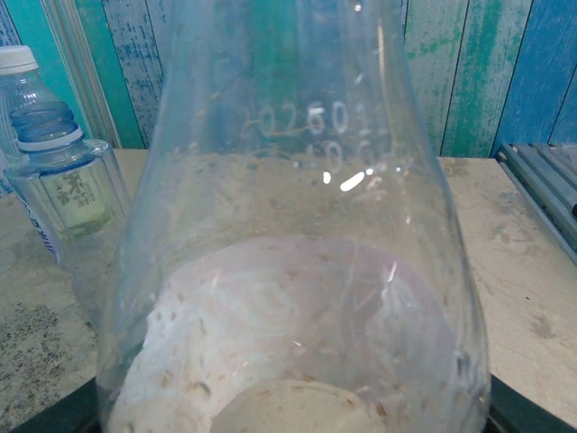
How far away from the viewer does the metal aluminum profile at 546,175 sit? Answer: 480 mm.
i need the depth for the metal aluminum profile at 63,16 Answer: 578 mm.
